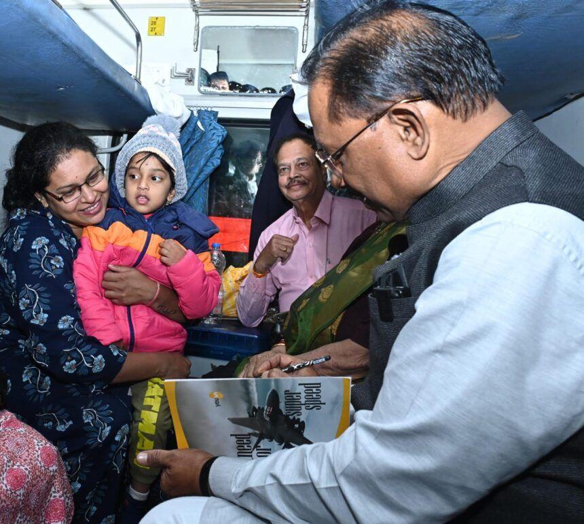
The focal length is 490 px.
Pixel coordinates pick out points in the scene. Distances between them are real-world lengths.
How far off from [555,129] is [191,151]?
7.15ft

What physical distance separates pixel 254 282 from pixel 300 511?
5.30ft

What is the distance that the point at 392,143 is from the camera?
34.9 inches

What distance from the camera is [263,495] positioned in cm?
89

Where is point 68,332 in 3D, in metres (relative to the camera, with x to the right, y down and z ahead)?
(-0.79, 0.25, 1.73)

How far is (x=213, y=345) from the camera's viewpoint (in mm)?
2414

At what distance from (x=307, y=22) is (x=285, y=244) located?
161cm

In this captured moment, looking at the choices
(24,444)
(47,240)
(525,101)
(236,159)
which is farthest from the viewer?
(236,159)

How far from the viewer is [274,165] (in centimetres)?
255

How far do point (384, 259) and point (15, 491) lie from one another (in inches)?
51.1

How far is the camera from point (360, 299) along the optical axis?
162 centimetres

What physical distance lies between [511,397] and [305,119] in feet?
6.43

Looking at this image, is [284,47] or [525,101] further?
[284,47]

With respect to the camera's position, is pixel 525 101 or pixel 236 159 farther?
pixel 236 159

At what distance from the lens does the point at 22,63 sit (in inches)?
68.2

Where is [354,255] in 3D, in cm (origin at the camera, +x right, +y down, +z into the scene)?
(22, -2, 171)

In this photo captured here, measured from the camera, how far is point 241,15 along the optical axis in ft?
10.4

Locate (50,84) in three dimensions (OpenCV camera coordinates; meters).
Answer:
(-0.99, -0.72, 1.98)

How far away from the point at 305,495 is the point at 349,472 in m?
0.12

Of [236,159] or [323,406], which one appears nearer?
[323,406]

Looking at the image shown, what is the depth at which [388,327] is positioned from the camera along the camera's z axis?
957mm

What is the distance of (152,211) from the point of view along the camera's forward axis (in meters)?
2.33

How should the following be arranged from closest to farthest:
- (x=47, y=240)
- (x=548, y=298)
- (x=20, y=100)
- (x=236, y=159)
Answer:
(x=548, y=298) → (x=47, y=240) → (x=20, y=100) → (x=236, y=159)
